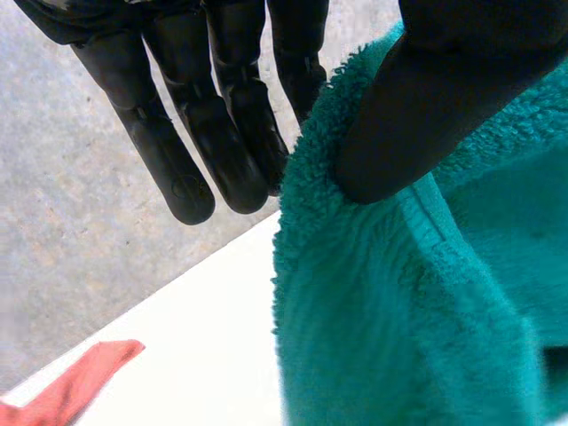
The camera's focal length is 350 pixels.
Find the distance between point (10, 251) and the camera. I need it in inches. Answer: Around 19.8 in.
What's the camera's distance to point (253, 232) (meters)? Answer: Around 0.645 m.
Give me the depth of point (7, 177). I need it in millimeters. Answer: Around 492 mm.
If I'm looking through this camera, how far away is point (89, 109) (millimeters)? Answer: Around 527 mm.
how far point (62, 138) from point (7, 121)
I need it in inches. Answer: Around 2.7 in.
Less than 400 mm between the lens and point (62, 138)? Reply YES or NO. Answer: NO.
